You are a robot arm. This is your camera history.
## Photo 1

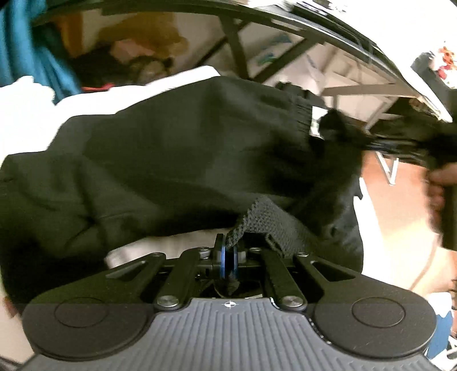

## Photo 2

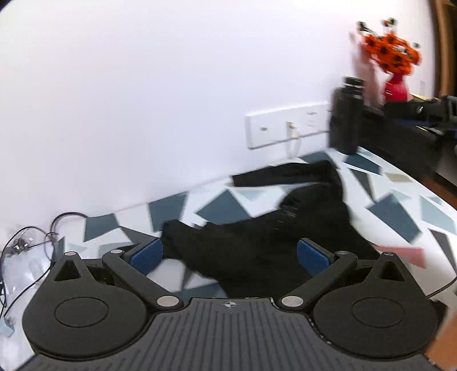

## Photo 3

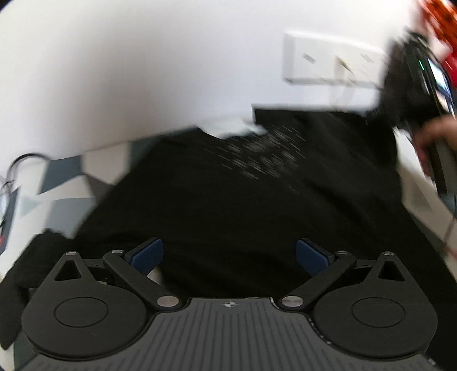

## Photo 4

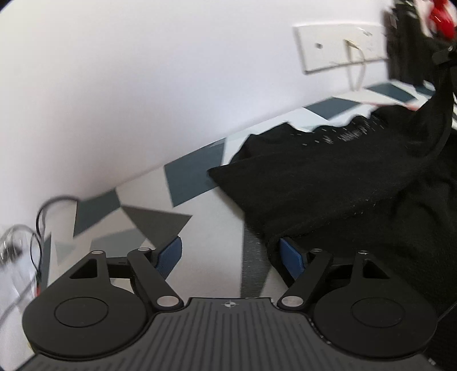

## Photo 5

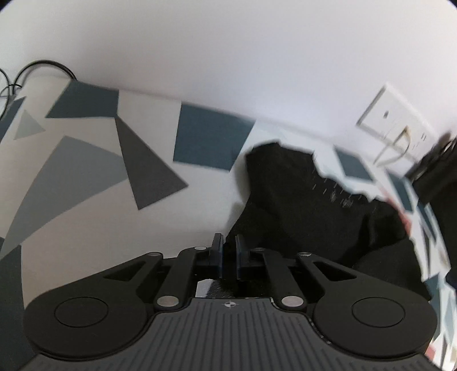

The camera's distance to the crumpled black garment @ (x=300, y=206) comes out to 22 centimetres.
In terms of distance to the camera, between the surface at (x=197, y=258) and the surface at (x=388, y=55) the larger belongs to the surface at (x=388, y=55).
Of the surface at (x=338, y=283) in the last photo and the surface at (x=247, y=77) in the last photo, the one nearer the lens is the surface at (x=338, y=283) in the last photo.
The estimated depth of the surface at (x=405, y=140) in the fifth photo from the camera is 35 centimetres.
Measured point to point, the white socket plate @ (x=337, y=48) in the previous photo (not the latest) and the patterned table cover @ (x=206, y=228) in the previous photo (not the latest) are 41 centimetres apart.
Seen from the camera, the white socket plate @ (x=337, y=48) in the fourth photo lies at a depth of 32 centimetres.
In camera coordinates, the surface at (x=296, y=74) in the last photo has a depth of 27 centimetres.
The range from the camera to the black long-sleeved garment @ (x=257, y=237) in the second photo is 38 centimetres.
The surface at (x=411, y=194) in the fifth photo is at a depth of 40 centimetres.
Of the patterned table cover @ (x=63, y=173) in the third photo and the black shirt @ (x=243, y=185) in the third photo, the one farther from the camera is the patterned table cover.
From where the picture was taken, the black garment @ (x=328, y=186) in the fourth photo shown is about 18 centimetres away.
